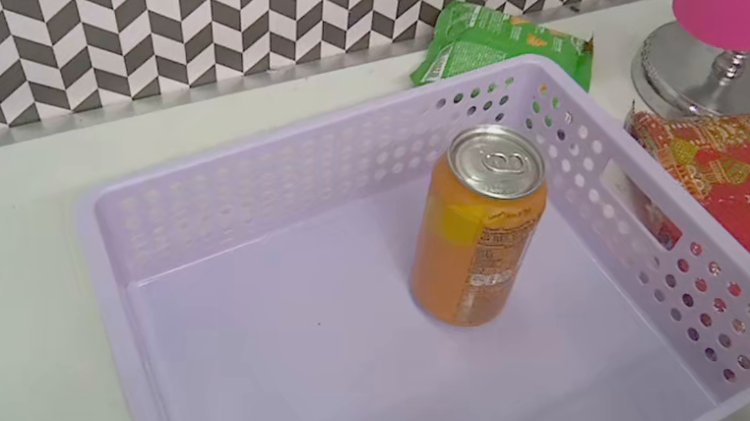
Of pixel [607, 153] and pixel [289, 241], pixel [289, 241] is lower.
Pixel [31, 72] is 39mm above the table.
